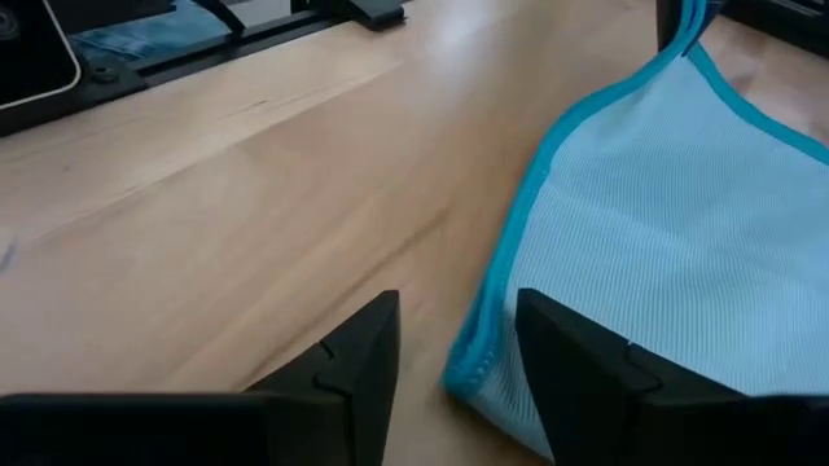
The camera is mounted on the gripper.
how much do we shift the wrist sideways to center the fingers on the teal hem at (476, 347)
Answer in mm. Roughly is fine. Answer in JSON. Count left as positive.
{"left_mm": -6}
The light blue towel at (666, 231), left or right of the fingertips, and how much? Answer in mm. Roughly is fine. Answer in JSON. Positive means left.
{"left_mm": -82}
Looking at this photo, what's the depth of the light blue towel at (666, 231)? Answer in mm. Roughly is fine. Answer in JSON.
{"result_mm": 155}
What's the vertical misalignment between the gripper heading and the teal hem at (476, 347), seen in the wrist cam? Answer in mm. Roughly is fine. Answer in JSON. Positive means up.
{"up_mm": -13}
